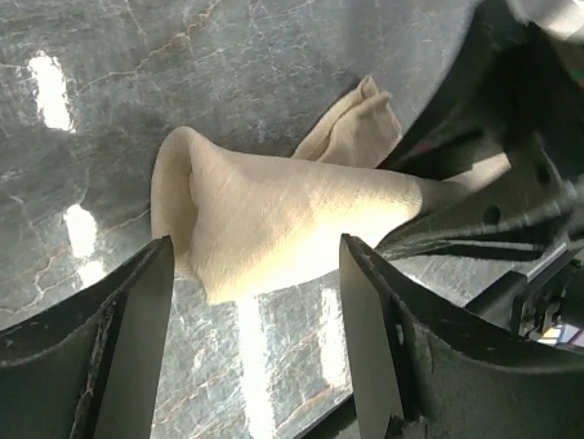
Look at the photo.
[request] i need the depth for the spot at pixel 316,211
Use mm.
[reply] Approx. 187 millimeters.
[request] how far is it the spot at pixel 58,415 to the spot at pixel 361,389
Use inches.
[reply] Approx. 2.9 inches.
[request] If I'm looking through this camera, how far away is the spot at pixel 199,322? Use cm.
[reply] Approx. 21.8 centimeters.
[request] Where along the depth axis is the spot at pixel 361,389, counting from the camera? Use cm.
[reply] Approx. 12.0 centimeters.
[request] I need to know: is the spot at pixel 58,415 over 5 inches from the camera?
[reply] No.
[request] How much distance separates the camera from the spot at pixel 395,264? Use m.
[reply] Approx. 0.314 meters.
